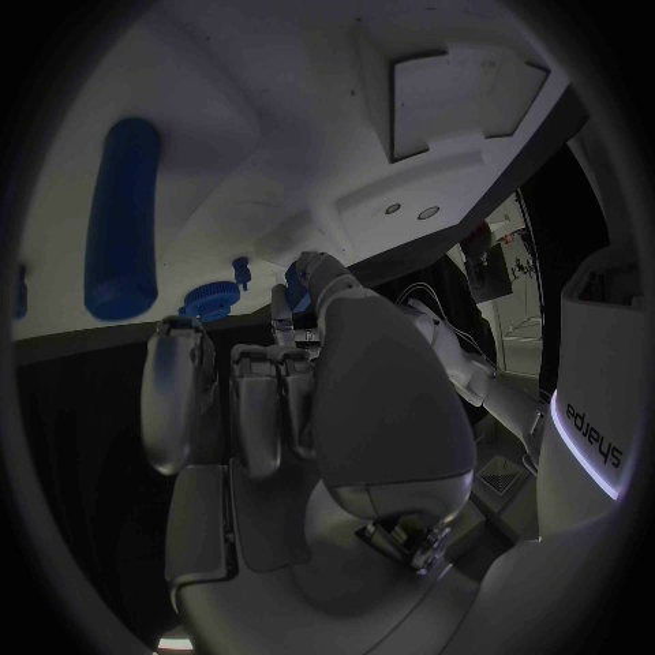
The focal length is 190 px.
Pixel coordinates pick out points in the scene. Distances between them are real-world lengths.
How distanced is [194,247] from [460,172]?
18.8 cm

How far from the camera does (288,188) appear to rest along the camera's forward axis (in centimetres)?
9.0

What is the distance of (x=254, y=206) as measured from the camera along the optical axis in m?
0.092

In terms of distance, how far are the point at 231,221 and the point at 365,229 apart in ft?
0.366

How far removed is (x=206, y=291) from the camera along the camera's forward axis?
0.154 m

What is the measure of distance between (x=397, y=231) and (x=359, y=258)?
80 mm

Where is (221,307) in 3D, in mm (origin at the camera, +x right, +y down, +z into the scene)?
(-104, -16, 174)

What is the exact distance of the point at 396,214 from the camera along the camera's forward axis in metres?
0.138

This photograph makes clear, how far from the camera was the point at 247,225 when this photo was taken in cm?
10.6

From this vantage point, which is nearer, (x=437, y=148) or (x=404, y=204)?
(x=437, y=148)

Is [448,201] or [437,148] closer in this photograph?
[437,148]

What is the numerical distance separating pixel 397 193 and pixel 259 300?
0.241m

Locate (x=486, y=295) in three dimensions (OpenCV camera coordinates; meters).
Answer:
(1.399, -0.216, 1.186)

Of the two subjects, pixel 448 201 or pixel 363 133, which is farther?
pixel 448 201

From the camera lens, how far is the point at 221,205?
0.080m

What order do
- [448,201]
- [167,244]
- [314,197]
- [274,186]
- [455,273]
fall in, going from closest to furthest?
[167,244] → [274,186] → [314,197] → [448,201] → [455,273]

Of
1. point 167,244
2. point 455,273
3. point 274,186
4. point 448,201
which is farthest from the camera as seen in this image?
point 455,273

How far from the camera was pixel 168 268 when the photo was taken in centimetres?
10.1

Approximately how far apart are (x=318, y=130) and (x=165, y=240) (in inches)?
3.04

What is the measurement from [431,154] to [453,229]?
22.7 cm

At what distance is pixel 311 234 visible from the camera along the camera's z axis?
0.130 meters

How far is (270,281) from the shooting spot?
0.226m

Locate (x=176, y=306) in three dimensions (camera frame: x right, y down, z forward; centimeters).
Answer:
(-16.0, -1.8, 16.4)
